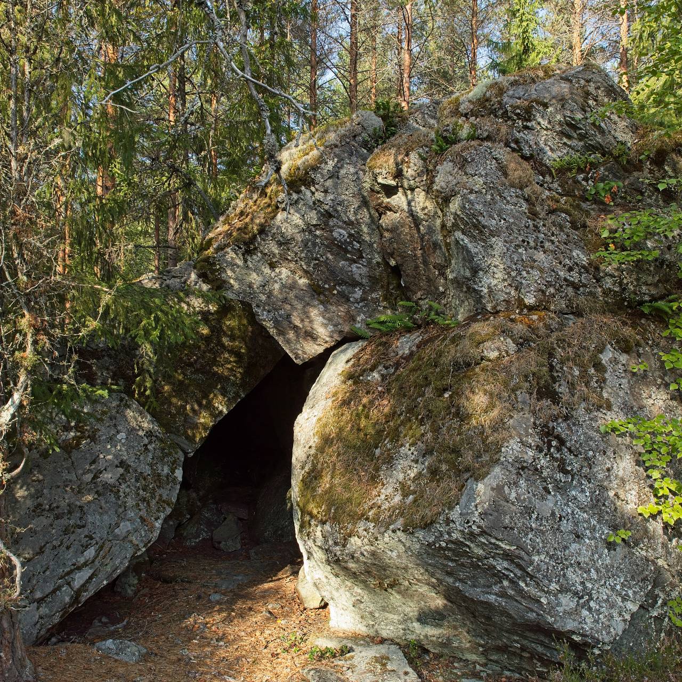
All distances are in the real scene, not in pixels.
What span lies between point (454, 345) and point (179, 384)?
14.1ft

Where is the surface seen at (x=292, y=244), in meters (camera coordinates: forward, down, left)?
(7.79, -1.46, 0.73)

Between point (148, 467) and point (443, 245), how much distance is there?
514cm

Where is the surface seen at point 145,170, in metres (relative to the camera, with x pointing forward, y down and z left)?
(9.77, -3.23, 3.72)

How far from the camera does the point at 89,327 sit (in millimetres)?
5457

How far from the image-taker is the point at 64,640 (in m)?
6.19

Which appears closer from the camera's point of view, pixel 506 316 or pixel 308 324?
pixel 506 316

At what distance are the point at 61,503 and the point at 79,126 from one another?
4749 millimetres

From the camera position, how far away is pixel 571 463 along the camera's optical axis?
16.4 ft

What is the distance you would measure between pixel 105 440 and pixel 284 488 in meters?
3.68

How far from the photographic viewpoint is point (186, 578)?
7871 mm

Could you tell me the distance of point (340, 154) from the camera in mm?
7824

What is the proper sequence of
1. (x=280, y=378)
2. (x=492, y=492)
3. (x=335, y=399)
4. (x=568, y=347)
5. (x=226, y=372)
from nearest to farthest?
(x=492, y=492) → (x=568, y=347) → (x=335, y=399) → (x=226, y=372) → (x=280, y=378)

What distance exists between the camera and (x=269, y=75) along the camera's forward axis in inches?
372

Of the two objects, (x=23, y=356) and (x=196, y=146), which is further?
(x=196, y=146)

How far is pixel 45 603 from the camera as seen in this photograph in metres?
5.97

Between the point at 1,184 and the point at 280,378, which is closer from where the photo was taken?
the point at 1,184

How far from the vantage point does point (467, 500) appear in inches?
189

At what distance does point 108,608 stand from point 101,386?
9.97ft

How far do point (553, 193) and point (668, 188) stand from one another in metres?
1.39

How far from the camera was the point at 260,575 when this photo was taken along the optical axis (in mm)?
8102

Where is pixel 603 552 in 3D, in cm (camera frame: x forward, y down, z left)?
(470, 193, -240)

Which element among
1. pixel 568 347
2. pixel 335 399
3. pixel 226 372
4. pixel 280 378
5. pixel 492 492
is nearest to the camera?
pixel 492 492
